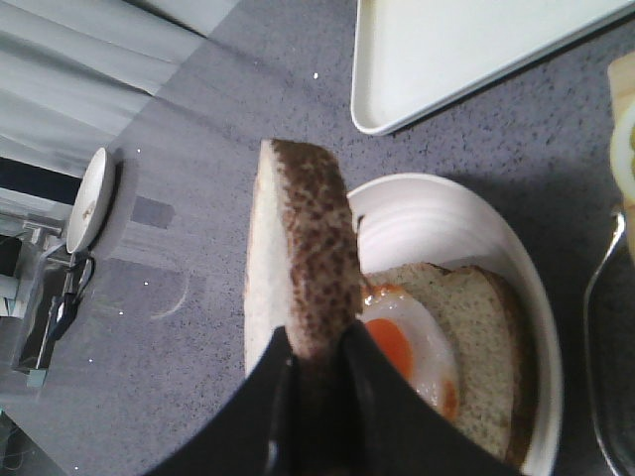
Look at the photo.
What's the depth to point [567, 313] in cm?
Approximately 19.5 centimetres.
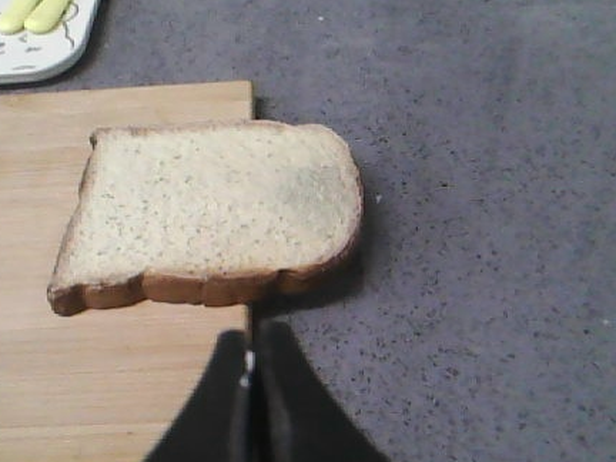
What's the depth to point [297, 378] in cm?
Approximately 9.5 centimetres.
